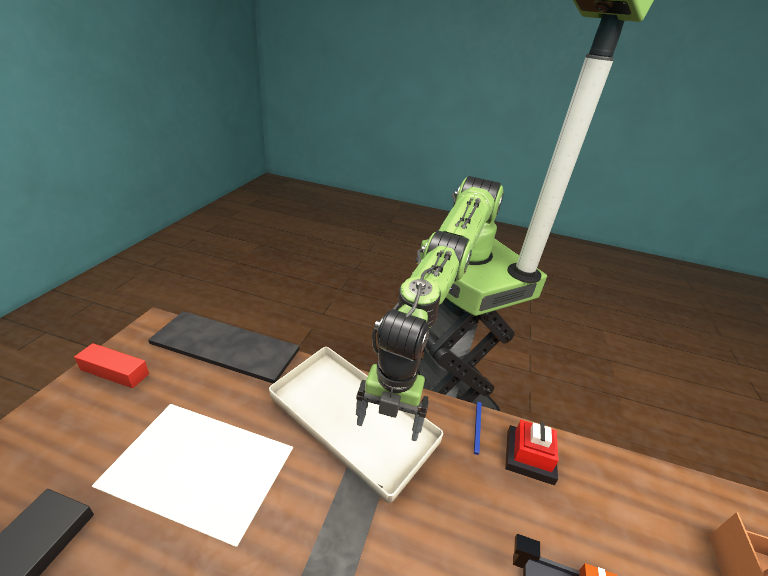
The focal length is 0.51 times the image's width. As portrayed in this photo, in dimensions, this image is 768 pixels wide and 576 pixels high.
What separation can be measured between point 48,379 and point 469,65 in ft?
10.951

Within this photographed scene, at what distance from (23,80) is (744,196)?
462.4cm

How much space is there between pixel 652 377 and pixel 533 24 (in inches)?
99.02

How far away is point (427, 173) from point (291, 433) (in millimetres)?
3194

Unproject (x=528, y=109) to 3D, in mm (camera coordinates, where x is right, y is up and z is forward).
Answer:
(1143, 1412, 3181)

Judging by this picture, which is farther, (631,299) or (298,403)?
(631,299)

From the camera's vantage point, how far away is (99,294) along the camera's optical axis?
2319mm

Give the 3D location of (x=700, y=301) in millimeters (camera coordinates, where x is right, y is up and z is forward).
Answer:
(2287, -98, 2905)

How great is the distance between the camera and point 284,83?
3644mm

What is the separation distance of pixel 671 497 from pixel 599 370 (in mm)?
1499

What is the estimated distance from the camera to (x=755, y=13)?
253.5 centimetres

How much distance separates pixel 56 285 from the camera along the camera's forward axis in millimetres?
2335

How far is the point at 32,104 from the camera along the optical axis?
1991 millimetres

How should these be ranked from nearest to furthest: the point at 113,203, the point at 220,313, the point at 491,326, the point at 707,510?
the point at 707,510 → the point at 491,326 → the point at 220,313 → the point at 113,203

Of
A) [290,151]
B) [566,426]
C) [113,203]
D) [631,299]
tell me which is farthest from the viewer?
[290,151]

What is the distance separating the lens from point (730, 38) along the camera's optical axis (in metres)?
2.628

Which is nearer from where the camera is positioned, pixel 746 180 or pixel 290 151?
pixel 746 180

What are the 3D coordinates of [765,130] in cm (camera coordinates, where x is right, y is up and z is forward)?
(267.5, 110.4, 281.9)

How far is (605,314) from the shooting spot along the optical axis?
8.700 ft

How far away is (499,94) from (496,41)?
0.366m

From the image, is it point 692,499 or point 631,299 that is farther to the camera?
point 631,299

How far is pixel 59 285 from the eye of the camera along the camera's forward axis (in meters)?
2.351

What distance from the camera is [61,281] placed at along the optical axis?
235.7cm
